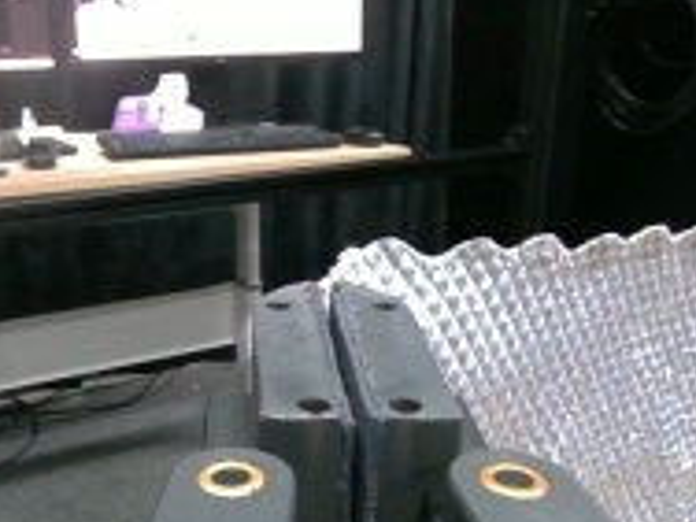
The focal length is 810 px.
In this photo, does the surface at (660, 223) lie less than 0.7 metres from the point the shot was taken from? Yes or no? no
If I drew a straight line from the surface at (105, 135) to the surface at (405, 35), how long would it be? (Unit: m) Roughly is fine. 1.26 metres
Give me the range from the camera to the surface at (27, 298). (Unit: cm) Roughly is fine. 191 centimetres
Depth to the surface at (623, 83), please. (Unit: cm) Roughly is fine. 150 centimetres
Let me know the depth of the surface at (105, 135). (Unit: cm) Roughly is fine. 141 centimetres
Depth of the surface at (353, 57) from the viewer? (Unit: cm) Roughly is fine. 174 centimetres
